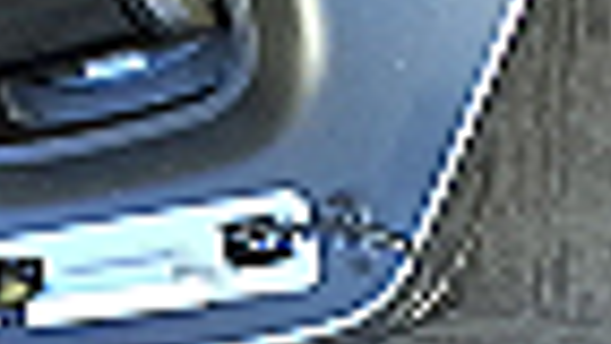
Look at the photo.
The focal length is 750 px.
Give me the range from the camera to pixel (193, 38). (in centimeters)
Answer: 45.0 centimeters from the camera.
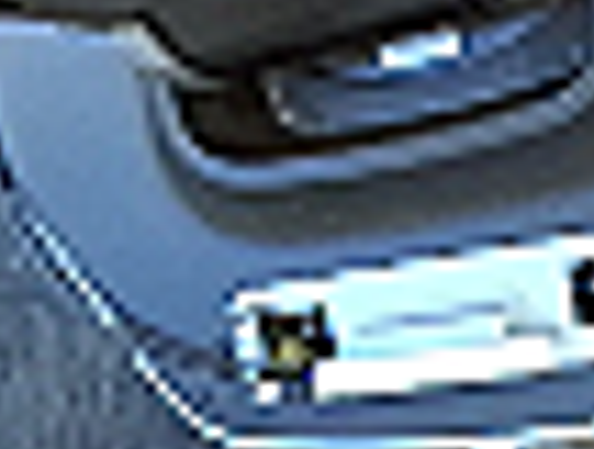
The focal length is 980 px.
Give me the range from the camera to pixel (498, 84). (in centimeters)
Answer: 44.1 centimeters from the camera.
